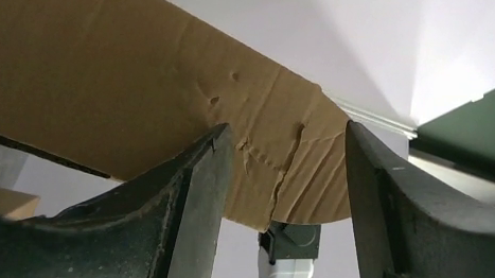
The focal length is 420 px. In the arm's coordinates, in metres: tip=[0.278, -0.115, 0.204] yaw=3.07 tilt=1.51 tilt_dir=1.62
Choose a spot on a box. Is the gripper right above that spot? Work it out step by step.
Box: pixel (76, 69)
Going straight down, the gripper lands at: (35, 60)
Gap right in the picture ≈ -0.003 m
Gap up in the picture ≈ -0.004 m
Picture right, in the arm's axes = (cos(yaw), sin(yaw)) = (cos(3.07), sin(3.07)) = (-0.997, 0.072)
Picture up, in the arm's axes = (-sin(yaw), cos(yaw)) = (-0.072, -0.997)
Move = gap right × picture right + gap up × picture up = -0.003 × (-0.997, 0.072) + (-0.004) × (-0.072, -0.997) = (0.003, 0.004) m
New position = tip + move = (0.278, -0.115) + (0.003, 0.004) = (0.281, -0.111) m
Distance to move = √(0.003² + 0.004²) = 0.005 m
Lined up (within 0.02 m)? 0.005 < 0.02, so yes
